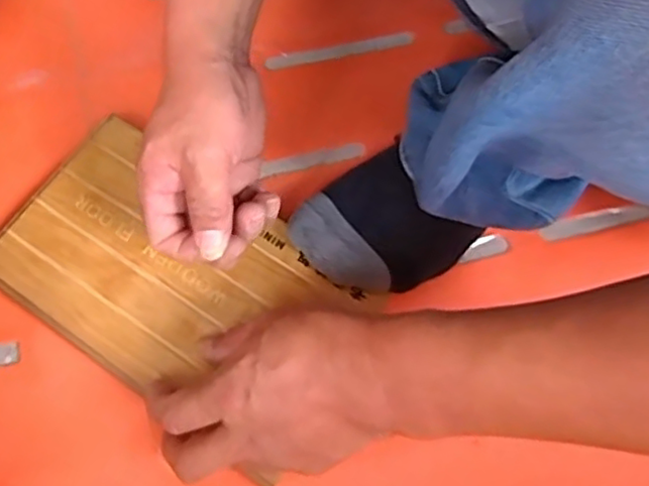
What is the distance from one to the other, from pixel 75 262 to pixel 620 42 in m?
0.381

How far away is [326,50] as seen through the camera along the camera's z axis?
1.837 ft

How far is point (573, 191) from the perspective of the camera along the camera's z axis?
18.34 inches

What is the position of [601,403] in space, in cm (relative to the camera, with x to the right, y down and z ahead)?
(11.2, 6.5, 30.3)

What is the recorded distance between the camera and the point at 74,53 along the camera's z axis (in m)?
0.539

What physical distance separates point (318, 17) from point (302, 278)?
24.2cm

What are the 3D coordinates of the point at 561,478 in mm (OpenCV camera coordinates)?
(145, 145, 459)

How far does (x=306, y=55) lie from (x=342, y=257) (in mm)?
197

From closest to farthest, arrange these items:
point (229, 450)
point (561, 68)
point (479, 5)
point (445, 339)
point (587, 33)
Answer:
point (587, 33), point (561, 68), point (445, 339), point (229, 450), point (479, 5)

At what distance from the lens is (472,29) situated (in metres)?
0.585

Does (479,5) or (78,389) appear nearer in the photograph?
(78,389)

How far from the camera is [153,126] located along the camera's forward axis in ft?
1.173

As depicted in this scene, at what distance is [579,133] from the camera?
0.226 meters

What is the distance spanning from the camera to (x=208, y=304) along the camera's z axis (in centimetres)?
45.4

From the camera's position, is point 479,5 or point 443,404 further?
point 479,5

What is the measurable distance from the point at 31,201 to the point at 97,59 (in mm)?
157

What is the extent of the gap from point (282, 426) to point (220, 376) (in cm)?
4.2

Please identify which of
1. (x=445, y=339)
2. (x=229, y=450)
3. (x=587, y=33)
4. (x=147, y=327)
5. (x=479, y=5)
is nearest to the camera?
(x=587, y=33)

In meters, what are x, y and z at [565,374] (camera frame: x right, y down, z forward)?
(0.101, 0.055, 0.309)

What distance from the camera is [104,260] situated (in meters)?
0.449

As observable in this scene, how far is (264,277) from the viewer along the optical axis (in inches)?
18.32

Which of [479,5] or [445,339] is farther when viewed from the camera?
[479,5]
